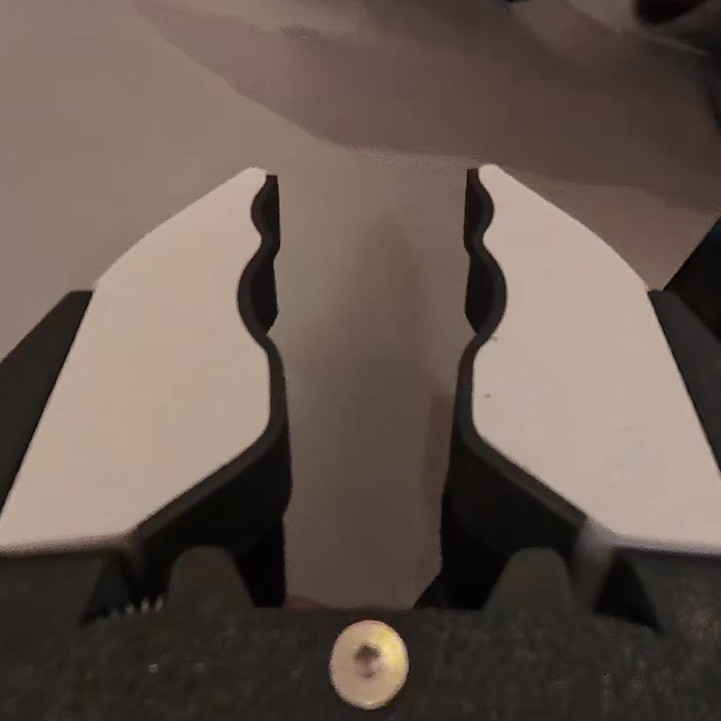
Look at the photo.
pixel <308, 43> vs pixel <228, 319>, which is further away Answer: That would be pixel <308, 43>.
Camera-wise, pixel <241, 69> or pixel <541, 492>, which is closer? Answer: Going with pixel <541, 492>.
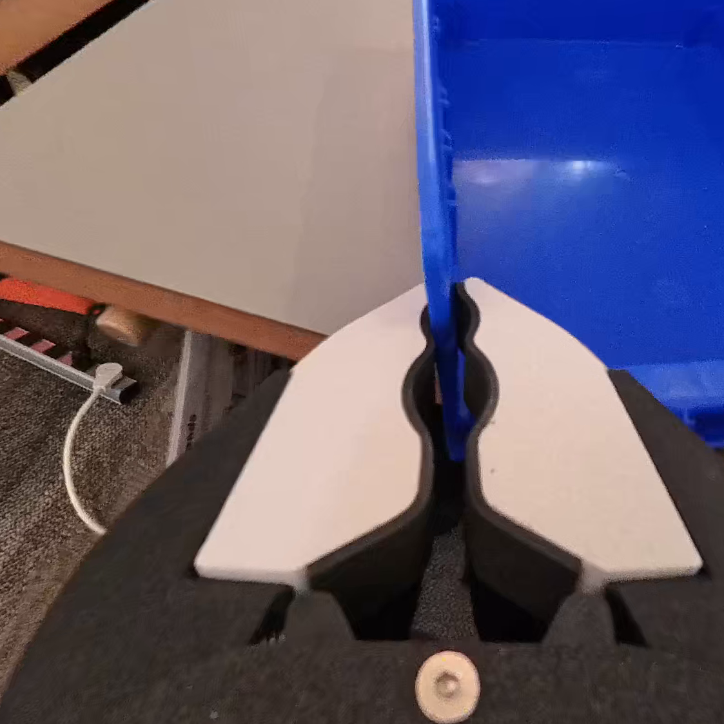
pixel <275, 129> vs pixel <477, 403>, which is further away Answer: That would be pixel <275, 129>.
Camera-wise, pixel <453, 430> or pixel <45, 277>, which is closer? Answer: Going with pixel <453, 430>.
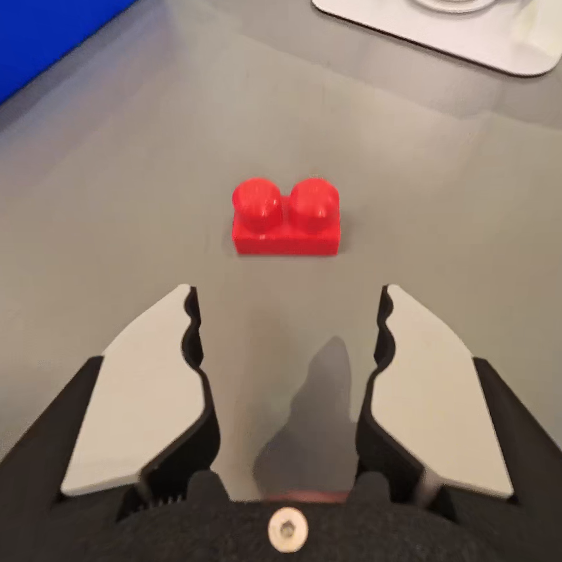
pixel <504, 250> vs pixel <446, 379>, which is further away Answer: That would be pixel <504, 250>.
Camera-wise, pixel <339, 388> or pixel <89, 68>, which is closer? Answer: Going with pixel <339, 388>.
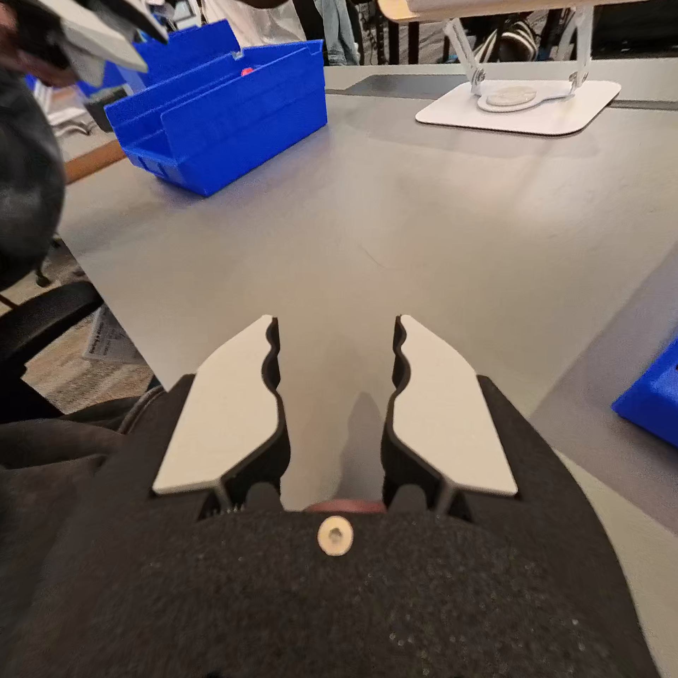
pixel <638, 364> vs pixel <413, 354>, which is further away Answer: That would be pixel <638, 364>.
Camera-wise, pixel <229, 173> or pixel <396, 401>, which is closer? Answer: Going with pixel <396, 401>.
